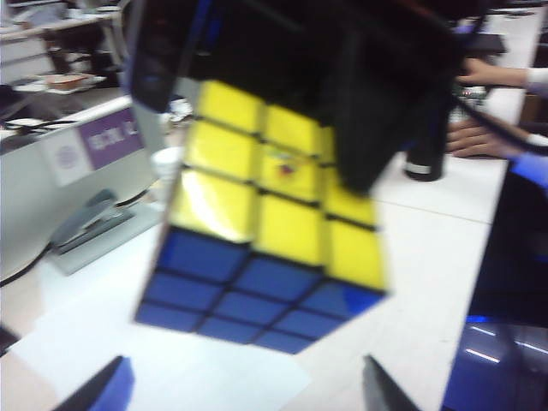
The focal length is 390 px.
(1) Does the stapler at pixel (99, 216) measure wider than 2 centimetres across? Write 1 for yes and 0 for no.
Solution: 1
